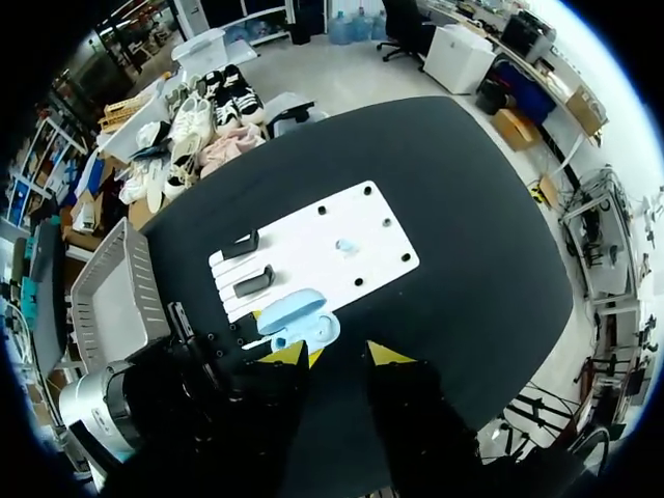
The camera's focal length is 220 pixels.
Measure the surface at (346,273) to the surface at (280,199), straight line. Estimated: 0.162 m.
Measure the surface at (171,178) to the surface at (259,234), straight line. Estimated: 0.546 m.
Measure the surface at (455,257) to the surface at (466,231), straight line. Estimated: 0.056 m.
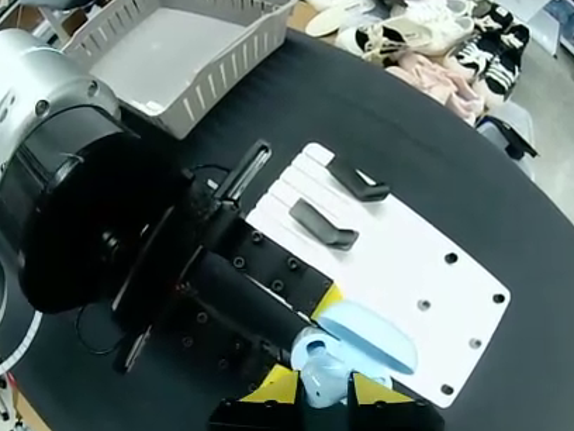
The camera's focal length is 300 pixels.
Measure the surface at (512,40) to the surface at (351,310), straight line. Estimated: 1.116 m.
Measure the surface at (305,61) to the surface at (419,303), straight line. Estimated: 0.348 m.
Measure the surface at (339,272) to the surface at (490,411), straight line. Estimated: 0.260 m.
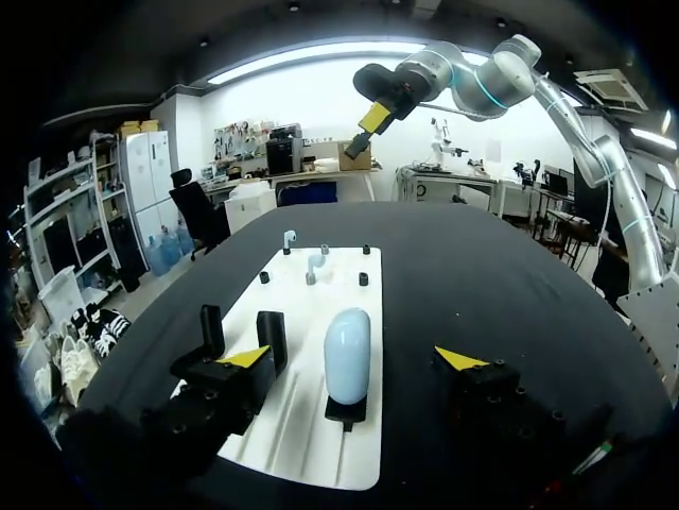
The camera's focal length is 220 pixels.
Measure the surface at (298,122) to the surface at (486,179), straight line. Estimated: 2.502 m.
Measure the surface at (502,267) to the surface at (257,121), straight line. Estimated: 3.563 m.
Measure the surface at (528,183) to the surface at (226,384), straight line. Estimated: 3.300 m.
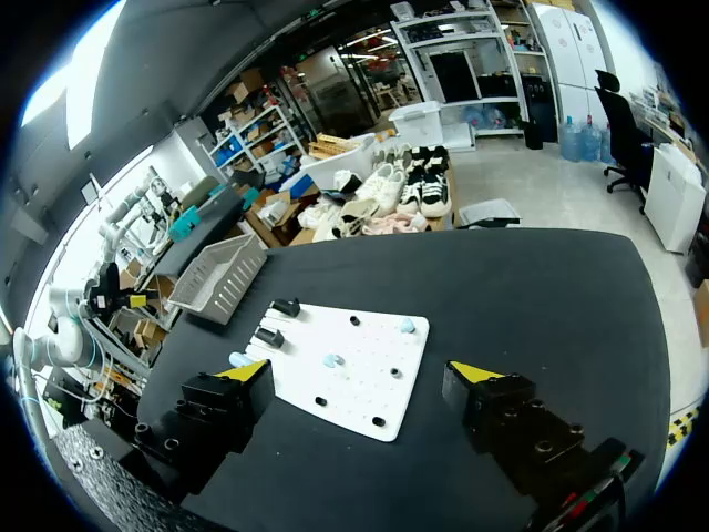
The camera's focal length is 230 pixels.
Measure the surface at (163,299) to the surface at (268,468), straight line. Estimated: 3.273 m.
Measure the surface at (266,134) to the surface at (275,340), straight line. Estimated: 3.757 m.
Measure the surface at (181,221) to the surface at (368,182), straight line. Estimated: 1.897 m.
